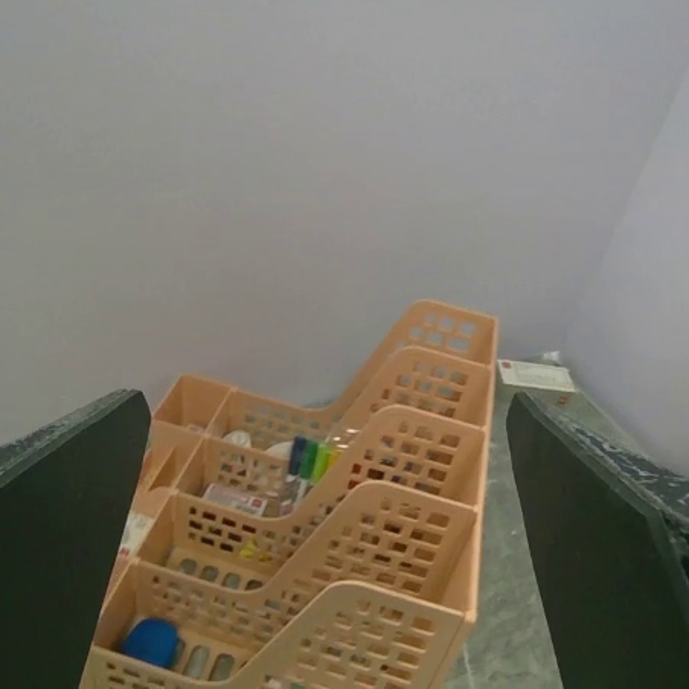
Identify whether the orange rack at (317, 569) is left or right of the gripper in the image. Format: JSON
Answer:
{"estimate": "left"}
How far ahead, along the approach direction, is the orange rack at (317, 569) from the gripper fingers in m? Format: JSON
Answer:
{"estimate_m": 0.097}
